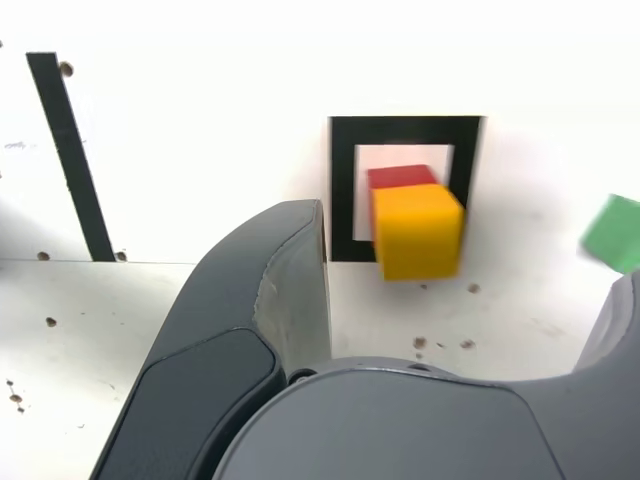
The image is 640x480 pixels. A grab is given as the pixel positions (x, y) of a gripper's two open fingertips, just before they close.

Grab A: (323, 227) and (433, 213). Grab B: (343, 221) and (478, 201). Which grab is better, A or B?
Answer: B

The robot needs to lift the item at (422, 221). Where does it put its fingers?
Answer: [[355, 228], [466, 219]]

